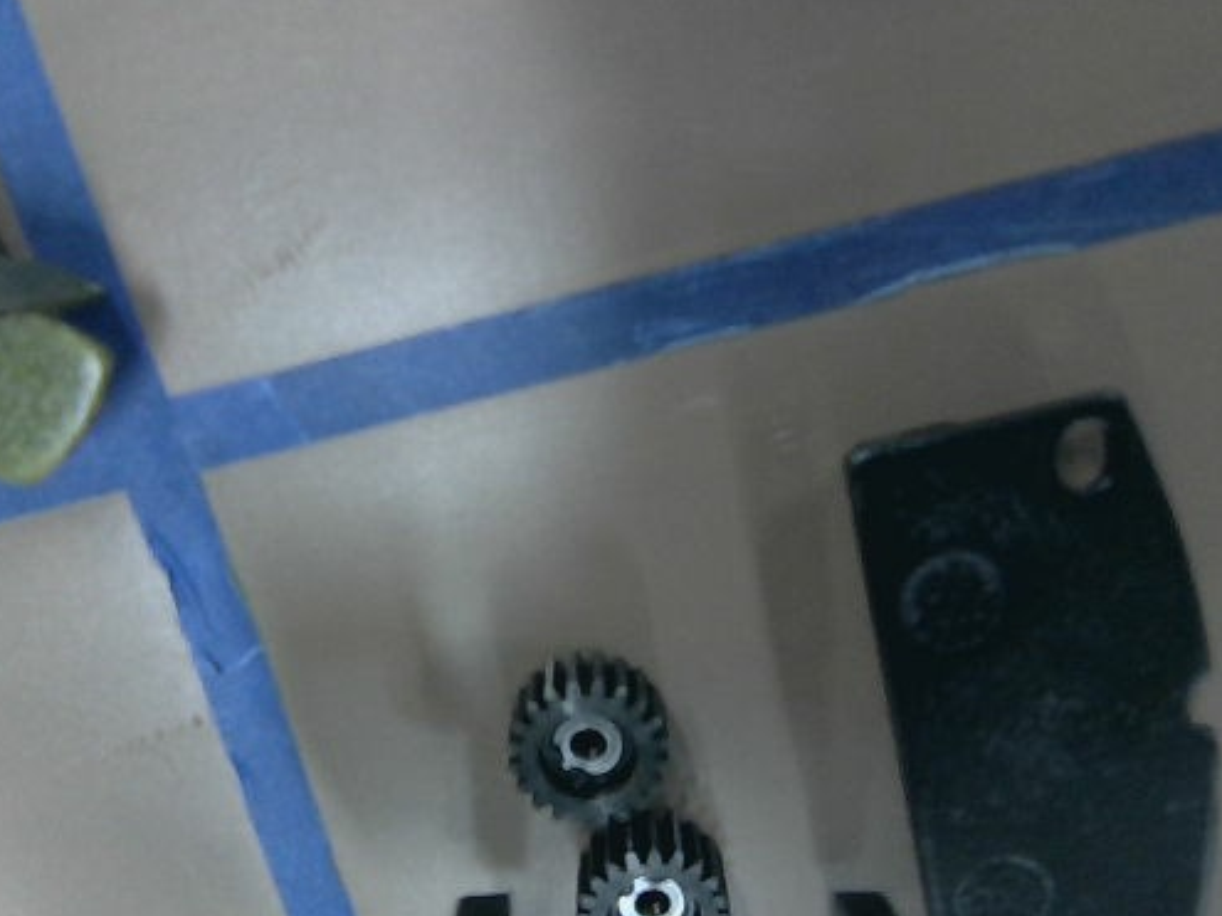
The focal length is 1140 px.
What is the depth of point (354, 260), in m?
0.14
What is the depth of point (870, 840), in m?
0.17
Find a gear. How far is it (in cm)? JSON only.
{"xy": [655, 890], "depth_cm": 16.2}
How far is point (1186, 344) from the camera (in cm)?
14.5
